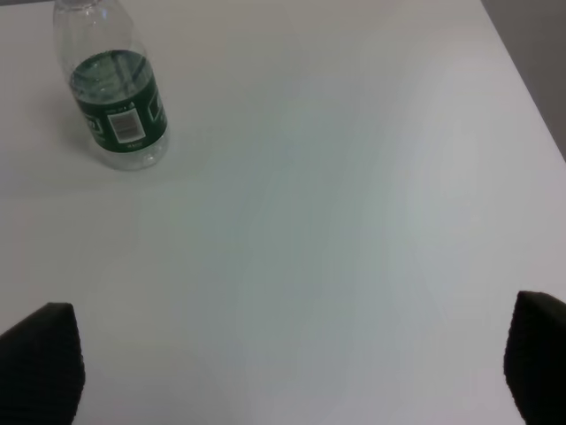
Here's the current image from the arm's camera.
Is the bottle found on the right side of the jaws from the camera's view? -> no
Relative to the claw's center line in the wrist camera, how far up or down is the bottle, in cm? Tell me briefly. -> I'd say 4 cm up.
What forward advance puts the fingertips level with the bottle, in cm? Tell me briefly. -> The bottle is 27 cm ahead.
